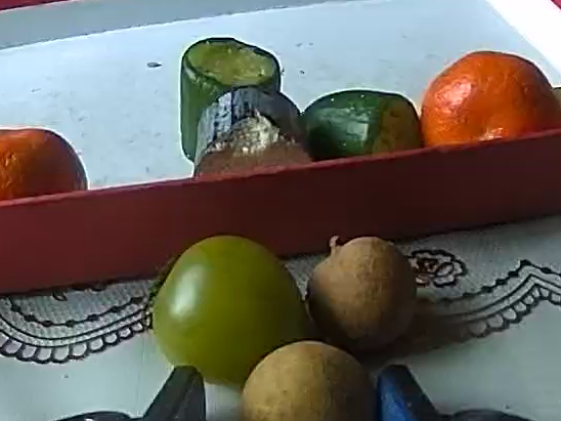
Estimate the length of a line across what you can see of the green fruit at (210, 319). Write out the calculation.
Physical size ≈ 3.3 cm
Edge pixels: (164, 353), (284, 267)
Apparent size = √((284 - 164)² + (353 - 267)²) = 148 px
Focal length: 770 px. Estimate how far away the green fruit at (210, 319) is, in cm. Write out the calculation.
Depth = focal length · physical size / apparent size = 770 · 3.3 / 148 = 17.2 cm
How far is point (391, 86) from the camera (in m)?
0.297
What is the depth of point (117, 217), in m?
0.191
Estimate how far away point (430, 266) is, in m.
0.210
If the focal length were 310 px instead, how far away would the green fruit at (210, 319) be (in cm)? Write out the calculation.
Depth = focal length · physical size / apparent size = 310 · 3.3 / 148 = 6.9 cm
